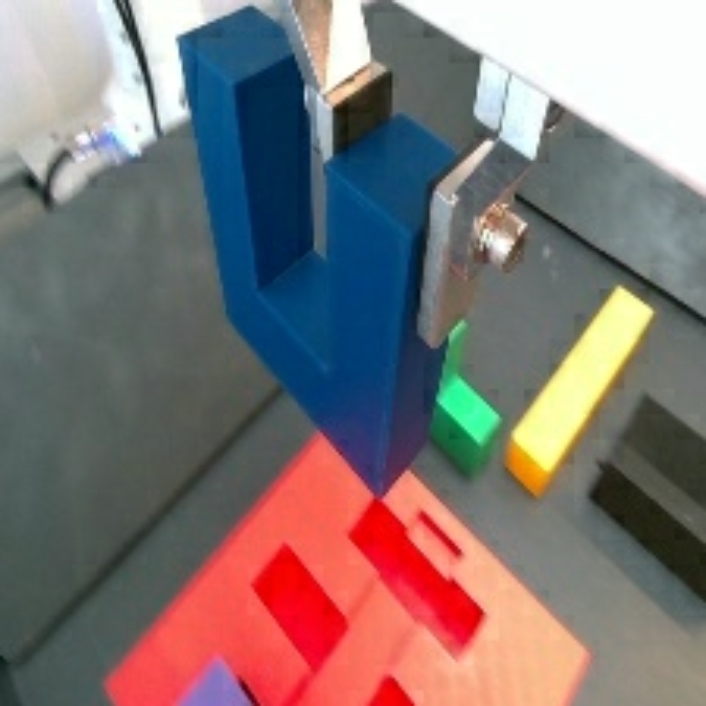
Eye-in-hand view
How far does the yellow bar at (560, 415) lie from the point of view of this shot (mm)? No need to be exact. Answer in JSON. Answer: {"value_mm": 440}
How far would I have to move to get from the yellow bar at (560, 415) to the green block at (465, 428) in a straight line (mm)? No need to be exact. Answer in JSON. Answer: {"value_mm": 89}
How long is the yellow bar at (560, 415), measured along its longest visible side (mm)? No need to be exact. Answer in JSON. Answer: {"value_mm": 198}
